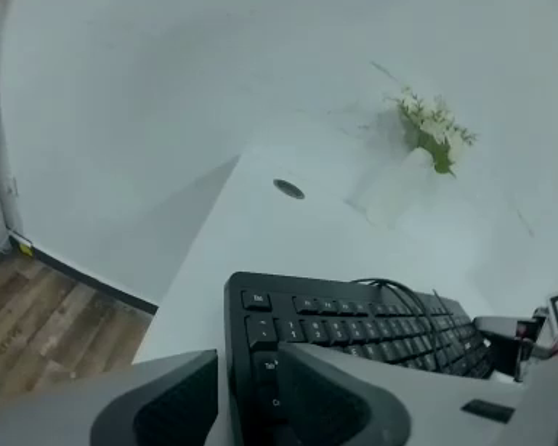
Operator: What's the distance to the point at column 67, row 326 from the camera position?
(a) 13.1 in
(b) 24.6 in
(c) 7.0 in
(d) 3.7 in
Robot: (b) 24.6 in
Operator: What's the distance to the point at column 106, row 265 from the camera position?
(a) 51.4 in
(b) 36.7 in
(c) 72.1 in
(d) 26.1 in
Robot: (d) 26.1 in
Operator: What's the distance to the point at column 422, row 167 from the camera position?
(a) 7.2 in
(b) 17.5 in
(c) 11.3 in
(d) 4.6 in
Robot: (b) 17.5 in
